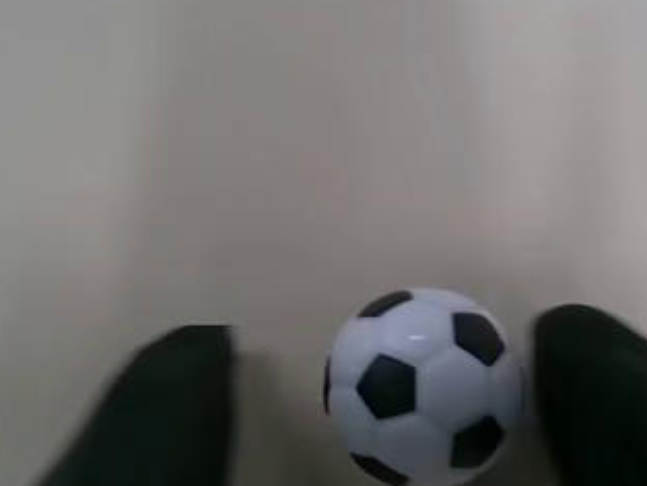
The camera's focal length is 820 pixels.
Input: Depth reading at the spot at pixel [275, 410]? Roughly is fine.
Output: 4 in.
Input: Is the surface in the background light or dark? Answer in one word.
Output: Light
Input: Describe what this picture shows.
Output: A small black-and-white ball sits near the bottom of the view, in front of a plain, pale surface. Two dark, blurry gripper fingers reach in from the lower left and lower right, with the ball between them and nearer to the right one.
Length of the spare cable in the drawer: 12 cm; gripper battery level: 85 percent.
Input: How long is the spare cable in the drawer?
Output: 12 cm
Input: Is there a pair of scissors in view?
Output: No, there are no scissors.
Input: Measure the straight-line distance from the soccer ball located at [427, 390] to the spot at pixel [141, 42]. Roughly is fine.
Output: 3 in.
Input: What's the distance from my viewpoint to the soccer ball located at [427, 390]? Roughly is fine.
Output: 3 in.
